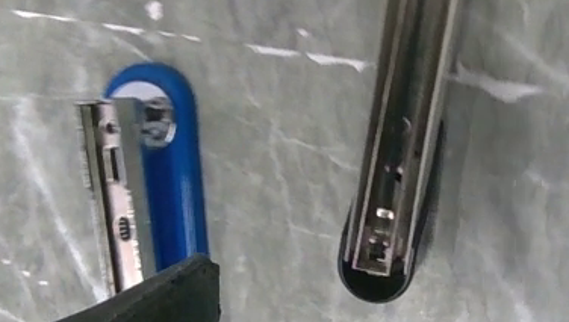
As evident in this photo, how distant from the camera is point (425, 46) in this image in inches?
8.45

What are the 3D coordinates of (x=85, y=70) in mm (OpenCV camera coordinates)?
(-78, -36, 287)

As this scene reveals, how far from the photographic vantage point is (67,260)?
29.8cm

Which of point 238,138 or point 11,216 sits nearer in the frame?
point 238,138

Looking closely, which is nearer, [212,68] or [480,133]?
[480,133]

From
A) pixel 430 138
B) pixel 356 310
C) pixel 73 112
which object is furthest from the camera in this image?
pixel 73 112

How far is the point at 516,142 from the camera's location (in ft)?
0.752

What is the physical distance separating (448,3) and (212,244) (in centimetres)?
13.3

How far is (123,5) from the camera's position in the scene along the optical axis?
0.280 metres

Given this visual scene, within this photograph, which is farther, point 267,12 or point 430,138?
point 267,12

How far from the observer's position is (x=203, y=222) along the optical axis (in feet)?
0.893

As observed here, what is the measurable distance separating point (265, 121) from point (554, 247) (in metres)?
0.121

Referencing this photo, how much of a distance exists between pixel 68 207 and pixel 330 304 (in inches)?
4.65

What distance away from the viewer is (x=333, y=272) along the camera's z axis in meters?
0.257

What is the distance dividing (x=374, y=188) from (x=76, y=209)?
0.447 feet

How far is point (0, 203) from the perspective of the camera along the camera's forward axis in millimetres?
307

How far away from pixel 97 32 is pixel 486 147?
0.162 m

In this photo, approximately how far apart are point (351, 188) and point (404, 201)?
0.035 meters

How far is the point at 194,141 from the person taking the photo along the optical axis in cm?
27.0

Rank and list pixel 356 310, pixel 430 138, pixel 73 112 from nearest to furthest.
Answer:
pixel 430 138, pixel 356 310, pixel 73 112

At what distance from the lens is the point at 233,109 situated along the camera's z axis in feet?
0.875

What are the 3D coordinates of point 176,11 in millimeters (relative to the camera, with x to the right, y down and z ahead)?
(-40, -58, 272)

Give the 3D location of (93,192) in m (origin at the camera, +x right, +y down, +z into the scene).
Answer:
(-0.066, 0.012, 0.252)
